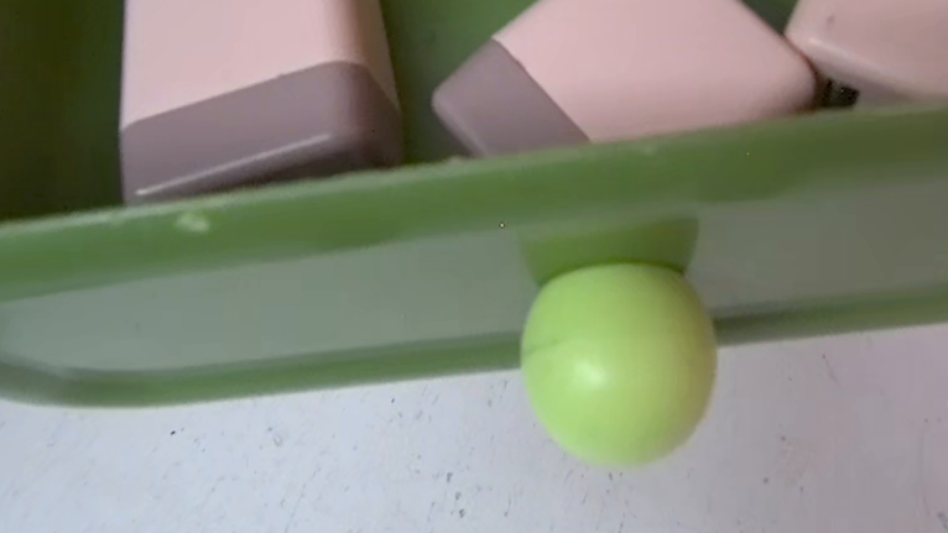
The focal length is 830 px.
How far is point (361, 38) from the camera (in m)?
0.137
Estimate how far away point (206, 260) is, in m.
0.081
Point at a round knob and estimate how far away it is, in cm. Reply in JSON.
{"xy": [619, 361], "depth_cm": 9.1}
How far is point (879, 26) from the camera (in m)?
0.123
